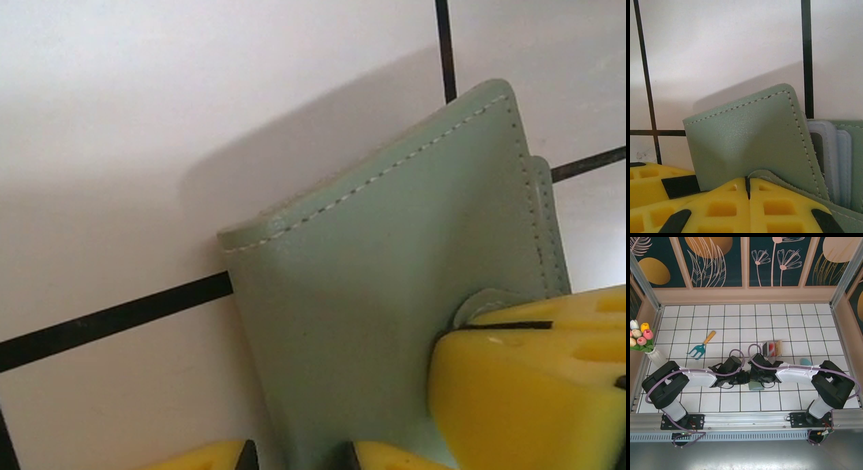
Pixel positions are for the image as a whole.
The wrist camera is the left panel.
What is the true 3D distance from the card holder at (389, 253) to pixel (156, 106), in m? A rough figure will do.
0.04 metres.
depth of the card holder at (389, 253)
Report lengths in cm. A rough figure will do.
9 centimetres.
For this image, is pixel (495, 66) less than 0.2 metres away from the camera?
Yes.
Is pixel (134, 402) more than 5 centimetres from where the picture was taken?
Yes.
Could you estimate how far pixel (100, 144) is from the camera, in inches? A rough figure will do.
3 inches.
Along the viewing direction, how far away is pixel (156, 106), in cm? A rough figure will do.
8 centimetres.
